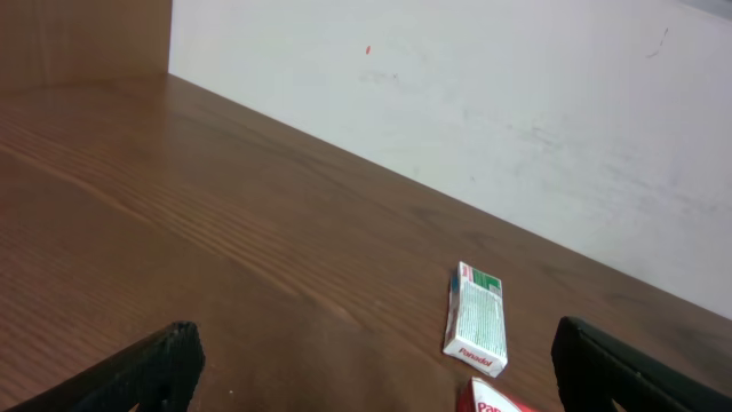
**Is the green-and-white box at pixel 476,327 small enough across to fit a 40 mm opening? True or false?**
False

